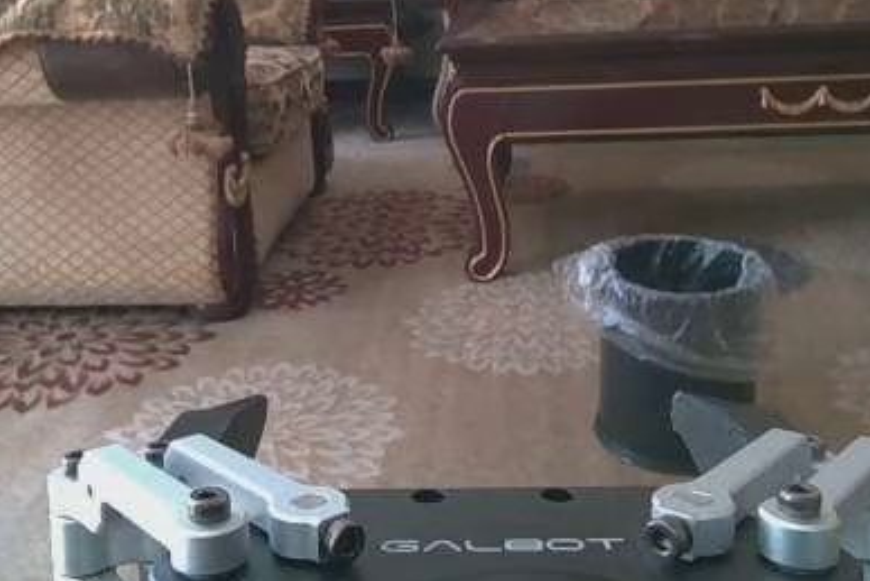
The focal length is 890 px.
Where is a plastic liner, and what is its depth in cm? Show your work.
Position in the image: (680, 297)
Endpoints: (561, 274), (762, 321)
Apparent size = sqrt((762 - 561)^2 + (321 - 274)^2) = 206 px
Real size ≈ 26.9 cm
Depth = focal length * real size / apparent size = 890 * 26.9 / 206 = 116.2 cm
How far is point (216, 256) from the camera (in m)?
1.65
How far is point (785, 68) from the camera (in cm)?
168.2
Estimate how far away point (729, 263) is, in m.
1.27
